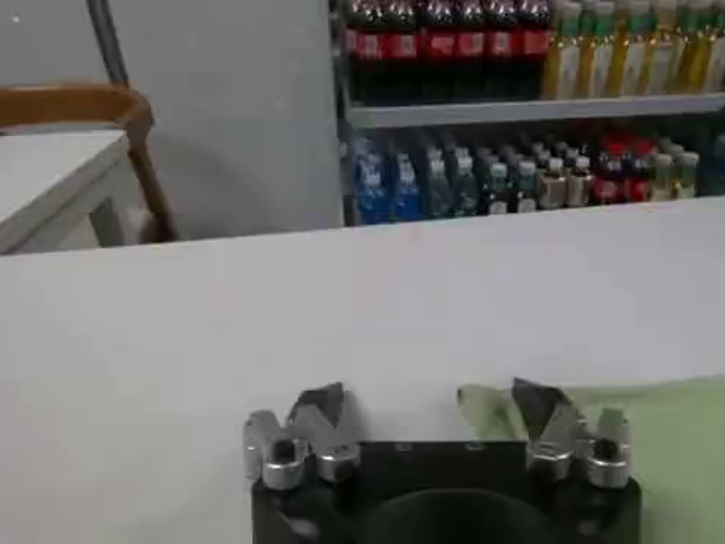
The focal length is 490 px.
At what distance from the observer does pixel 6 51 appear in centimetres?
146.9

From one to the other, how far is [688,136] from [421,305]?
4.295 ft

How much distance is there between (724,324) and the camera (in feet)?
0.828

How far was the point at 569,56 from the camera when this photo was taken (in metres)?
1.031

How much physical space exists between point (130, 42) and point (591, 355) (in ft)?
5.335

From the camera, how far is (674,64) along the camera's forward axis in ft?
3.452

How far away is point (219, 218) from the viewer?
1.766m

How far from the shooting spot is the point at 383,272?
324 millimetres

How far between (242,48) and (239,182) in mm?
426

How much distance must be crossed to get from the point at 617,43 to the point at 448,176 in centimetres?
46.9

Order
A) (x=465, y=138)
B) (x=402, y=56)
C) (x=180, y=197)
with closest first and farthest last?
1. (x=402, y=56)
2. (x=465, y=138)
3. (x=180, y=197)

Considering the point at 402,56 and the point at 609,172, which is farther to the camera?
the point at 609,172

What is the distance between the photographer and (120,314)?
29.9 centimetres

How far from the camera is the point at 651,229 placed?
1.162 ft

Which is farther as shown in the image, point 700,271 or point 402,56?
point 402,56

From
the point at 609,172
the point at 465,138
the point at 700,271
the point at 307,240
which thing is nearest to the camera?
the point at 700,271

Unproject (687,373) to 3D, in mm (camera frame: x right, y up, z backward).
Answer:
(157, -49, -222)

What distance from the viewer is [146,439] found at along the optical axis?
214 mm

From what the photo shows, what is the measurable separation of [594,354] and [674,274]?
11.0 cm

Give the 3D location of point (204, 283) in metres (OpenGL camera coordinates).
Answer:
(-0.102, -0.007, -0.326)

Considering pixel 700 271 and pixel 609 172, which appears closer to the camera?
pixel 700 271

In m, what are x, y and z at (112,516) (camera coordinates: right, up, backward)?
(-0.091, -0.089, -0.183)

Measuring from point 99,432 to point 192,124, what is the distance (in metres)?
1.540
